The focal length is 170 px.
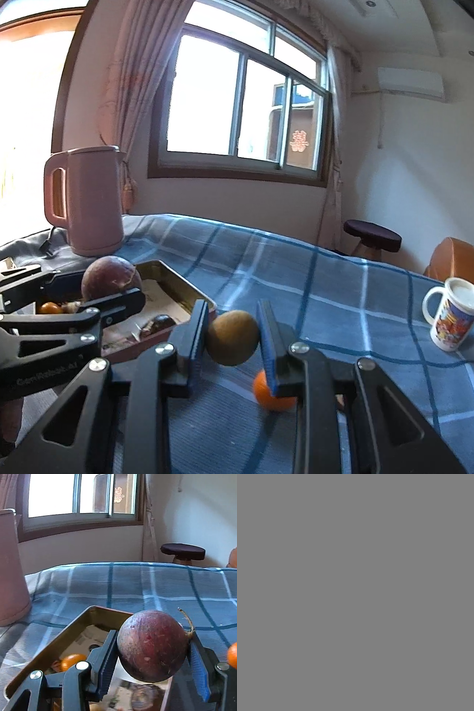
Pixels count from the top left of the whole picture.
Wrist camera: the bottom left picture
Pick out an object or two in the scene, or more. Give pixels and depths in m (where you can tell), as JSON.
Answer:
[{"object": "open tin tray", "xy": [75, 629], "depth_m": 0.238}, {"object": "orange fruit", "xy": [72, 661]}, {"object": "blue checked cloth", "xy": [149, 584], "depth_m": 0.393}]

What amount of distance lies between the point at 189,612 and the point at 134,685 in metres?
0.204

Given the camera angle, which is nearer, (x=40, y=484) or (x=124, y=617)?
(x=124, y=617)

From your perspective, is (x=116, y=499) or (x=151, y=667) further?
(x=116, y=499)

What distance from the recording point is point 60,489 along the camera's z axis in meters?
1.146

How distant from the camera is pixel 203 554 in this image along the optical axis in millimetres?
1868

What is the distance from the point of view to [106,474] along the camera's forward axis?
1.550 metres

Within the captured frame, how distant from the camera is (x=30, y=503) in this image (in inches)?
38.13

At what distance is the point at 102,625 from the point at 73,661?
0.114 metres

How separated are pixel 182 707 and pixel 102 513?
1845 mm

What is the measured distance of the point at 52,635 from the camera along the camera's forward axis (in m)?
0.265

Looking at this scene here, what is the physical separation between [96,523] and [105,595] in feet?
4.416

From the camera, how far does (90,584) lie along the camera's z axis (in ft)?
1.293

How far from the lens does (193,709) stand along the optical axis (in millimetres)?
135

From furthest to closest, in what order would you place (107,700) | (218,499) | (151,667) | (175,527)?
(175,527) > (218,499) > (107,700) > (151,667)

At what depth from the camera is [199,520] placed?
2105 millimetres

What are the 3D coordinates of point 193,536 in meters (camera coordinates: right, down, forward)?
(1.124, -0.881, 2.254)

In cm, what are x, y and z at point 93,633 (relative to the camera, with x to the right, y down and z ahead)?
(-4.3, 6.8, 27.0)
